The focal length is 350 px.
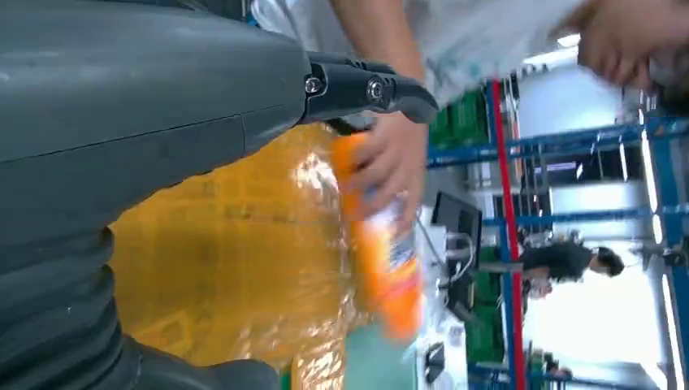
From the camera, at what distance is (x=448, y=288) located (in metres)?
1.017

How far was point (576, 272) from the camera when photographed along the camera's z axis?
303.4cm

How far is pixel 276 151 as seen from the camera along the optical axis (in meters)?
0.430

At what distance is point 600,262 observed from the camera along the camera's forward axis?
300.3cm

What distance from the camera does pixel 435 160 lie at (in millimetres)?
2774

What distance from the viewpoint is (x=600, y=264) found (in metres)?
2.995
